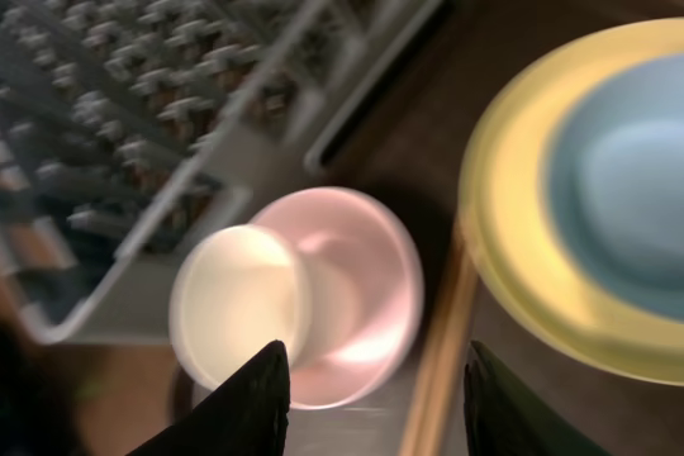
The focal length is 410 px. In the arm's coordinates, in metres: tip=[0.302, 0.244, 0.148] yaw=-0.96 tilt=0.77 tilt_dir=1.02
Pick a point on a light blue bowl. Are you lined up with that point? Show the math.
Light blue bowl: pixel (663, 179)
Spot straight below the gripper: (469, 352)
Error right in the picture ≈ 0.106 m
Error up in the picture ≈ 0.089 m
Picture right, in the arm's axes = (cos(yaw), sin(yaw)) = (cos(-0.96), sin(-0.96)) = (0.574, -0.819)
Picture up, in the arm's axes = (-sin(yaw), cos(yaw)) = (0.819, 0.574)
Move = error right * picture right + error up * picture up = 0.106 * (0.574, -0.819) + 0.089 * (0.819, 0.574) = (0.134, -0.036) m
Target = tip + move = (0.302, 0.244) + (0.134, -0.036) = (0.436, 0.208) m
Length of the move = sqrt(0.134^2 + (-0.036)^2) = 0.139 m
Lined up (within 0.02 m)? 0.139 >= 0.02, so no
